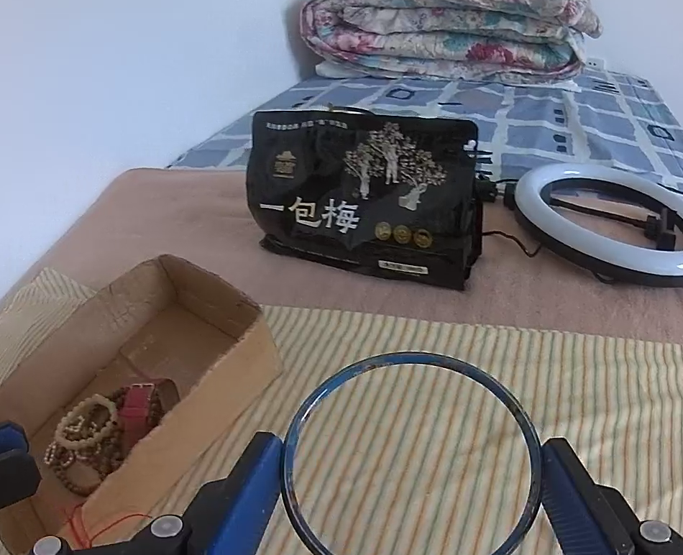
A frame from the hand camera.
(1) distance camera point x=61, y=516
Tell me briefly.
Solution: The depth is 25.6 centimetres.
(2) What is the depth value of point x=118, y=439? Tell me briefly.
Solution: The camera is 30.0 centimetres from point x=118, y=439.
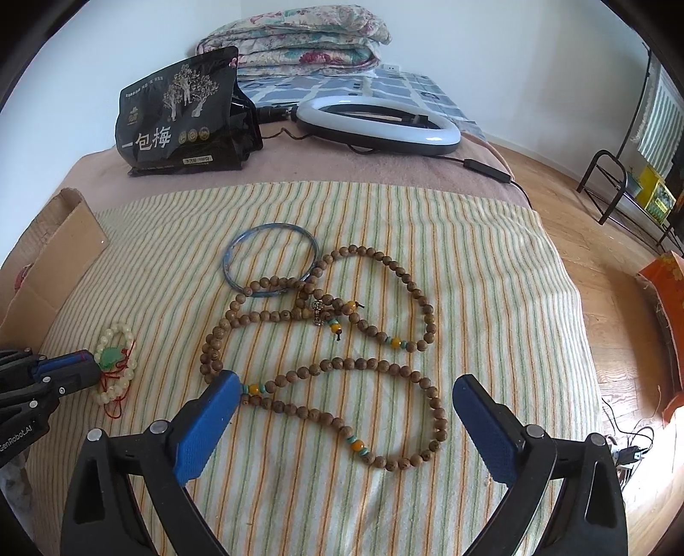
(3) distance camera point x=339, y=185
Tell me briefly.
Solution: The depth is 23.6 centimetres.
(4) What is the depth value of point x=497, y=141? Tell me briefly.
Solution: The camera is 120.1 centimetres from point x=497, y=141.
